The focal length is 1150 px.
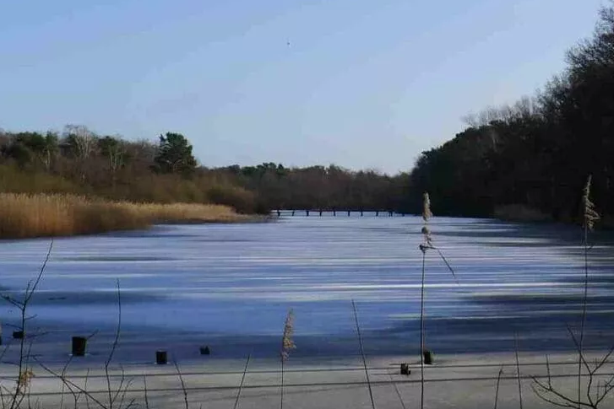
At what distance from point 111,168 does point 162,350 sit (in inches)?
2794

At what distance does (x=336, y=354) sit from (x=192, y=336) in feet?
5.54

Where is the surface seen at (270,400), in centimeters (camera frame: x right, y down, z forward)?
(-20, 107, 632)

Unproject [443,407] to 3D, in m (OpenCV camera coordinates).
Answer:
(0.73, 1.08, 6.17)

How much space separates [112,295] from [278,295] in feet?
6.76

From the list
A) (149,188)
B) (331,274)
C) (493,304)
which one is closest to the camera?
(493,304)

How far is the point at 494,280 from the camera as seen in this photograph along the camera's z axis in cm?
1753

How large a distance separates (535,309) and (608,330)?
2.08 m

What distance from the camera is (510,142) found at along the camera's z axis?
76.1 metres

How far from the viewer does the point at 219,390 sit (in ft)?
21.9

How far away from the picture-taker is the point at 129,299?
44.7ft

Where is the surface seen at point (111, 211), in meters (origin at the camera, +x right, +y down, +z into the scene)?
(-6.95, 0.24, 41.03)

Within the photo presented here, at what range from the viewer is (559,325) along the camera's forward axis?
35.0 ft

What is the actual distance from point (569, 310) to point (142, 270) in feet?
30.0

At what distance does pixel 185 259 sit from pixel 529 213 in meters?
56.3

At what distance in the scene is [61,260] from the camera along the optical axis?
22.6m

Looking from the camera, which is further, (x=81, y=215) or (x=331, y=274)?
(x=81, y=215)

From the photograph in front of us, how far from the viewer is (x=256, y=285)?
15926mm

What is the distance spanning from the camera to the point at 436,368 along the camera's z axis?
777cm

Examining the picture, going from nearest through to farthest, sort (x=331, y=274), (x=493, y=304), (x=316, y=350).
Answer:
(x=316, y=350), (x=493, y=304), (x=331, y=274)

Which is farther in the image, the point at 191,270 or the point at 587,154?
the point at 587,154

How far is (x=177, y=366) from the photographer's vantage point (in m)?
7.28

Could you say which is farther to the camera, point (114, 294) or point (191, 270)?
point (191, 270)
